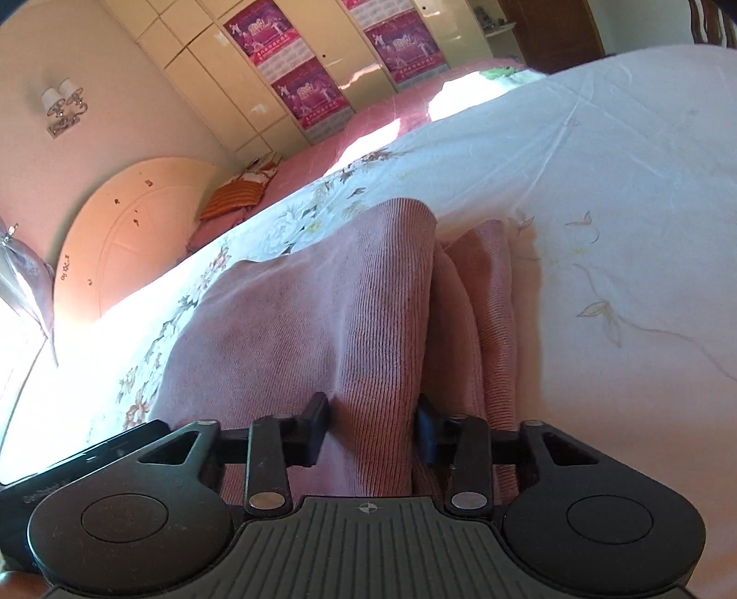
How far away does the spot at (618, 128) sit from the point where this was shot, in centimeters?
about 20.0 centimeters
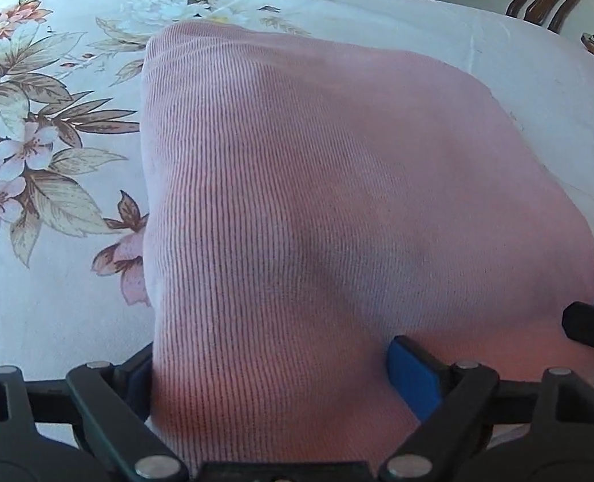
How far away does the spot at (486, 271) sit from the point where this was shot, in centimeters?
about 16.7 centimeters
